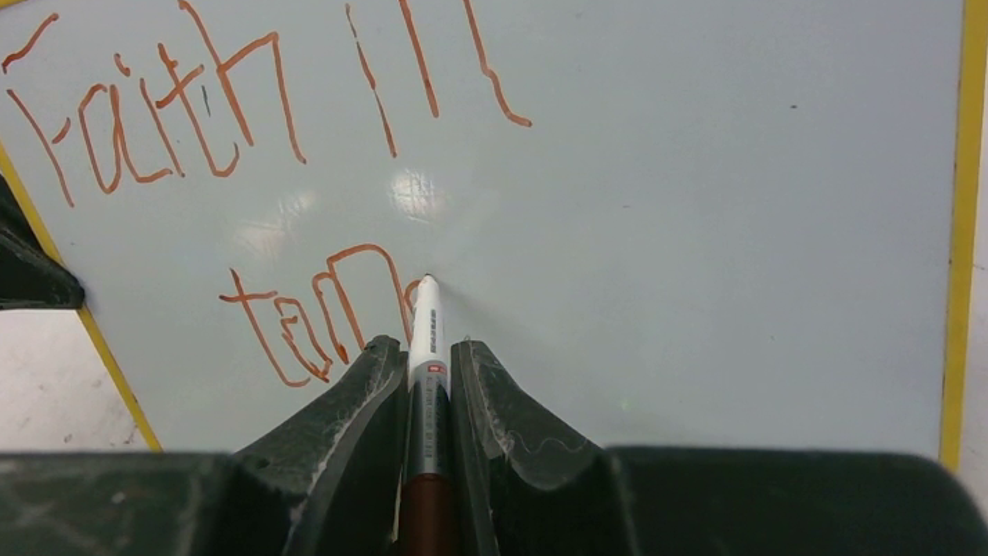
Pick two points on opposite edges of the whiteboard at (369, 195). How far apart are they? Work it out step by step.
Real span ≈ 35.4 cm
Endpoints: (18, 192), (973, 201)
Span in pixels = √((973 - 18)² + (201 - 192)²) = 955 px
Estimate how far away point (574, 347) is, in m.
0.235
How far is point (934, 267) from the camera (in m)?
0.199
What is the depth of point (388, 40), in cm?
20.2
